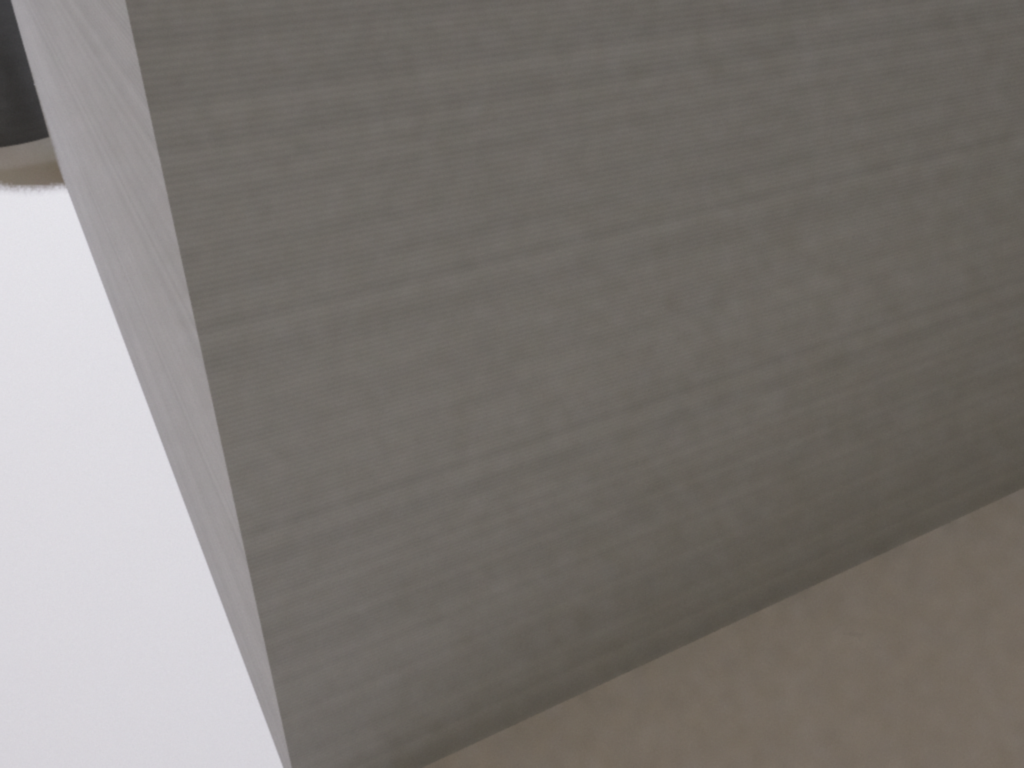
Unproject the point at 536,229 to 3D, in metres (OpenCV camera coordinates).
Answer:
(0.003, -0.017, 0.100)

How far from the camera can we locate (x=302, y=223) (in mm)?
87

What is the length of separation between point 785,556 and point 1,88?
34.0 centimetres

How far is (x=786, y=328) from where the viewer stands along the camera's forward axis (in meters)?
0.130

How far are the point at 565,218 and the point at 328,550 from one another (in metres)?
0.047

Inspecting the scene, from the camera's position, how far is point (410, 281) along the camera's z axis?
0.315 ft

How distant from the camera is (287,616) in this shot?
0.111 m

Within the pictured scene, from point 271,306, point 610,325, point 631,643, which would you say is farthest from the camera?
point 631,643

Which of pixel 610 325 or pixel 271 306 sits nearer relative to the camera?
pixel 271 306

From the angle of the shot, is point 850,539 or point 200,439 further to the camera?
point 850,539

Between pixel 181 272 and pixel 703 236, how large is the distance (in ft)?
0.199

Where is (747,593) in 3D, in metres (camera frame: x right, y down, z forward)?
(0.041, 0.036, 0.161)

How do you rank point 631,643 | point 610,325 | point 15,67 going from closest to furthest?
point 610,325
point 631,643
point 15,67

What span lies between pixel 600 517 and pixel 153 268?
0.067 meters

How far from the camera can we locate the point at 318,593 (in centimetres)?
11.2

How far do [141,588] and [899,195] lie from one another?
143 millimetres

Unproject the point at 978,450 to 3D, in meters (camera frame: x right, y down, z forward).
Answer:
(0.088, 0.013, 0.176)

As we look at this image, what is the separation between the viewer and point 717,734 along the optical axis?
14.5 centimetres

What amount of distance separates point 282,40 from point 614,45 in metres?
0.034

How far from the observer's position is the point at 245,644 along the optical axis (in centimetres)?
14.1

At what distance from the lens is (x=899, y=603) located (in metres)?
0.167

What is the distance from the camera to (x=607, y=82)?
0.096 meters

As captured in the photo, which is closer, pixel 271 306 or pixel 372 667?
pixel 271 306
